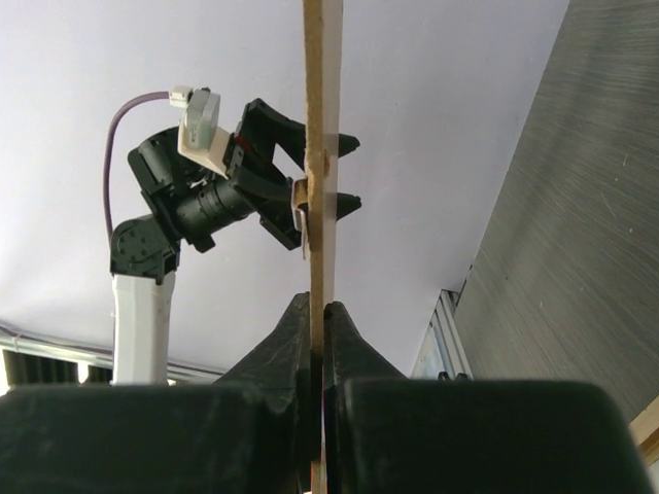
<question>Range to the spot at pixel x=159, y=173? I need it in cm. Reply in plain English.</question>
<answer>Close to 48.1cm.</answer>
<question>Guess how far the spot at pixel x=107, y=273 is from the lens. I need it in cm. Reply in plain English.</question>
<answer>It's about 84.6cm away.</answer>
<question>Distance from camera: which is greater, the spot at pixel x=342, y=151 or the spot at pixel x=443, y=108? Reply in plain English.</question>
<answer>The spot at pixel x=443, y=108 is the farther one.</answer>
<question>Let me check the distance from the spot at pixel x=536, y=119 to the spot at pixel x=342, y=151. I need it in cm. Reply in plain English.</question>
<answer>Estimated: 27.2cm.</answer>
<question>What's the z-distance of the spot at pixel x=129, y=96 from the camera? I need it in cm. Reply in plain English.</question>
<answer>Approximately 70.1cm.</answer>
<question>Which of these is closer to the viewer: the spot at pixel x=392, y=193 or the spot at pixel x=536, y=119? Reply in plain English.</question>
<answer>The spot at pixel x=536, y=119, I think.</answer>
